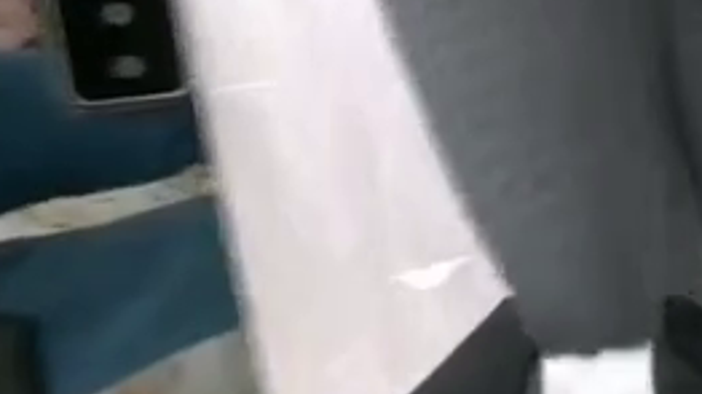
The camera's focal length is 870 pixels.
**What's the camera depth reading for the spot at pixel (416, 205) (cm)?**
21.7 centimetres

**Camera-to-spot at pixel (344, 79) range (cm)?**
23.5 centimetres

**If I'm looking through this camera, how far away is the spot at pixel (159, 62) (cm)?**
31.3 centimetres

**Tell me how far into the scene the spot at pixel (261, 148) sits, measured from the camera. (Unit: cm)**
28.6 centimetres

